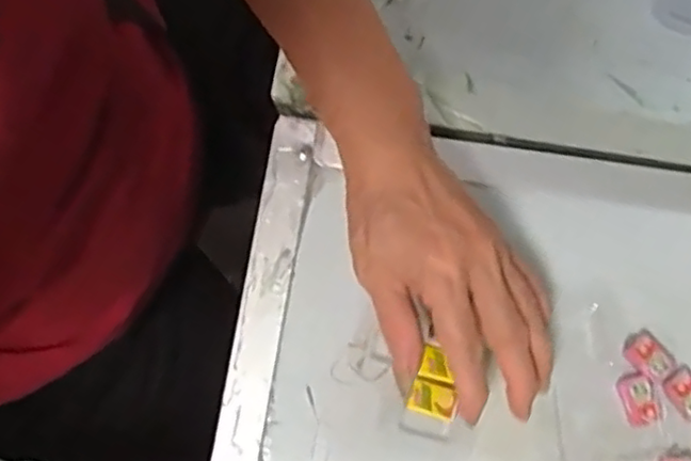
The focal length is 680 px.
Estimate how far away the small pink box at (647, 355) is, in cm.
37.1
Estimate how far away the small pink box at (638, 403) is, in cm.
36.9
